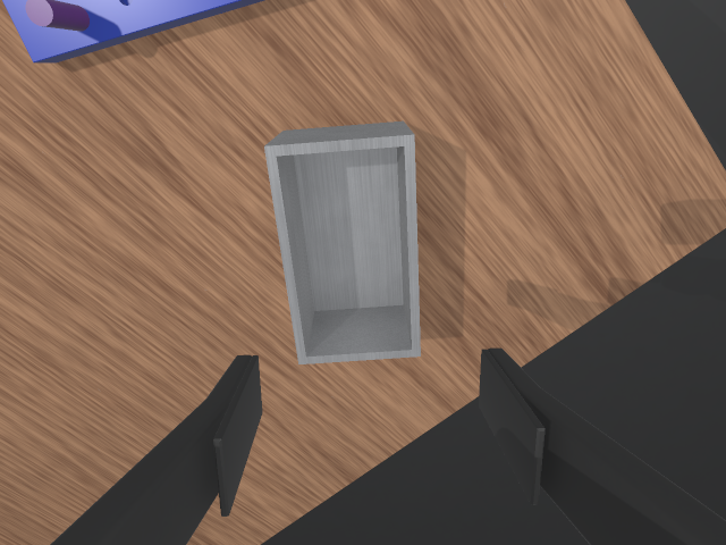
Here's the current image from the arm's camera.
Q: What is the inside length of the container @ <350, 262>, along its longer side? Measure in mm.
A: About 150 mm
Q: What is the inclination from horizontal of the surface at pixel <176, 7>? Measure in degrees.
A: About 0 deg
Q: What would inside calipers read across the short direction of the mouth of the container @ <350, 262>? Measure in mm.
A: About 80 mm
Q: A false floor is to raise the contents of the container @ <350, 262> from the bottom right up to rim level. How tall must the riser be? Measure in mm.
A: About 72 mm
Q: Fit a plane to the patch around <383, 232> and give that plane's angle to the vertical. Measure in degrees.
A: About 90 deg
